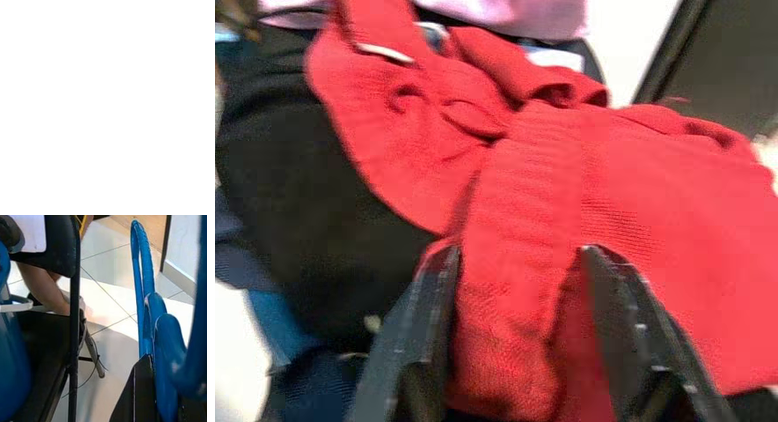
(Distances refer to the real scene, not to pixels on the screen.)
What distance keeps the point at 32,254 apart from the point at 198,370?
577mm

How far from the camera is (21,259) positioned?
1.950 ft

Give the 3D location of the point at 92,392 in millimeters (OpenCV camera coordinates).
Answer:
(-38, 279, 988)

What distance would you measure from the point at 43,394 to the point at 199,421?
1.871ft

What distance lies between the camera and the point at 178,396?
2.68 inches

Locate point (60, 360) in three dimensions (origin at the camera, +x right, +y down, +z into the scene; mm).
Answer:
(-101, 102, 649)

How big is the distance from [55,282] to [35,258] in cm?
32.6

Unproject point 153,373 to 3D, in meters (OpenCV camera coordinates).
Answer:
(0.015, 0.017, 0.079)

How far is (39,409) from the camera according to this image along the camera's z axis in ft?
1.87

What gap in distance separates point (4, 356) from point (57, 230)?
0.27 metres

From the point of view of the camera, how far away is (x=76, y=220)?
1.860 feet

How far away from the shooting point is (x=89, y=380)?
1.03 metres

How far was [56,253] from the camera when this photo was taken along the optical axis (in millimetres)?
576

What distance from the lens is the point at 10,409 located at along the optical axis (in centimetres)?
55.6

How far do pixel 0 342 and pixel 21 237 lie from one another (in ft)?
0.74

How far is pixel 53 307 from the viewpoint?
2.938ft

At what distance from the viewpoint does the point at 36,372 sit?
2.070 ft
